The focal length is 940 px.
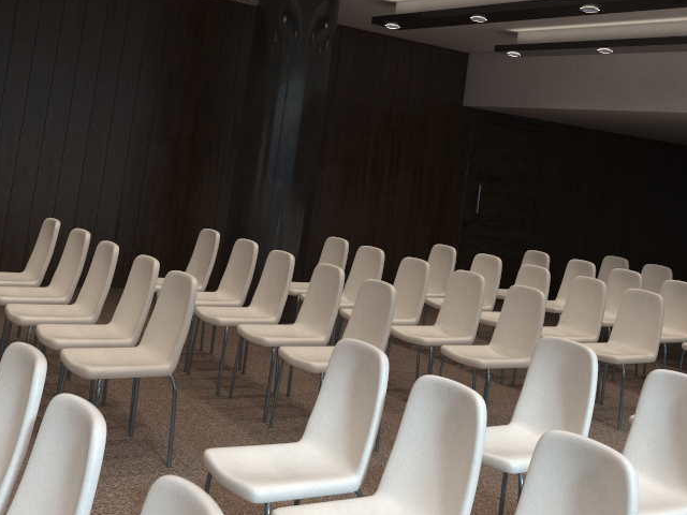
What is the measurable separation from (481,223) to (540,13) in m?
5.56

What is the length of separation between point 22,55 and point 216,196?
2.51m

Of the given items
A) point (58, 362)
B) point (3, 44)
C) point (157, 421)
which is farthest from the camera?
point (3, 44)

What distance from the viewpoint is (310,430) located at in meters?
3.86

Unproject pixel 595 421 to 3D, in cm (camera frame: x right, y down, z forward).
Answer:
(175, 112, 675)

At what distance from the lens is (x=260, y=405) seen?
20.3 ft

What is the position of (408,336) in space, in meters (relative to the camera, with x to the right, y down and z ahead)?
(0.44, 0.52, 6.54)

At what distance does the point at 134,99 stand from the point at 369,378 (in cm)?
679

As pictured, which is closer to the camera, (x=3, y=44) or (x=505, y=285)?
(x=3, y=44)

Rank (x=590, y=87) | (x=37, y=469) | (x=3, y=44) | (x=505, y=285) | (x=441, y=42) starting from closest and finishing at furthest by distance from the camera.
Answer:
1. (x=37, y=469)
2. (x=3, y=44)
3. (x=590, y=87)
4. (x=441, y=42)
5. (x=505, y=285)

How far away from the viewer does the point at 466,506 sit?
3.05 metres

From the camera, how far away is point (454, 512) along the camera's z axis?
3.09 metres

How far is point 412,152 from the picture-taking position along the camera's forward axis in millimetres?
11702

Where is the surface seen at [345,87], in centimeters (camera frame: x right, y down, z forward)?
(1, -200, 1104)

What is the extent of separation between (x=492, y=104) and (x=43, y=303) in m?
6.80

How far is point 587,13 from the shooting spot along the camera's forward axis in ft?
22.6

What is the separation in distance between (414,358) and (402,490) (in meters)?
4.85

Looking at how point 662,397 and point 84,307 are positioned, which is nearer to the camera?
point 662,397

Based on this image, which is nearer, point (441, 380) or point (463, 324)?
point (441, 380)

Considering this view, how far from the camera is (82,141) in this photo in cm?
954

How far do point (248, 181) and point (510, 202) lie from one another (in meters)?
4.98

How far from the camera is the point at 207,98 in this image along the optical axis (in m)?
10.2

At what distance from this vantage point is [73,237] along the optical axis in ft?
21.7
